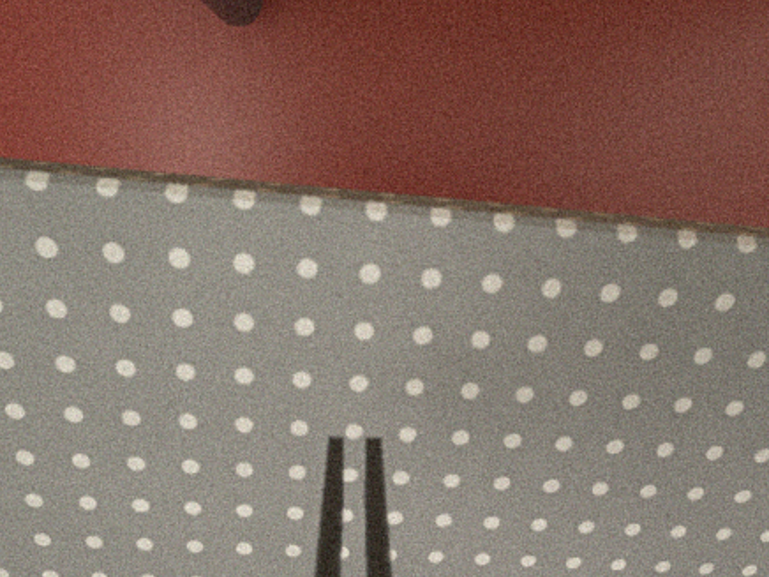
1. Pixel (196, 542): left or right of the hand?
Left
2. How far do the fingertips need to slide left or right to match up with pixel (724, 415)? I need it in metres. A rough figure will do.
Right: 0.11 metres
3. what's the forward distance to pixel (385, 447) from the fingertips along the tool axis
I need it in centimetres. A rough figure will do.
About 3 centimetres
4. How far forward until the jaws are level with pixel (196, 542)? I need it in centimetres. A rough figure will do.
About 3 centimetres
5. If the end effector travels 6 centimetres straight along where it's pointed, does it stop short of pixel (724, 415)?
No
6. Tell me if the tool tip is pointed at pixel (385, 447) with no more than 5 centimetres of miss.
Yes
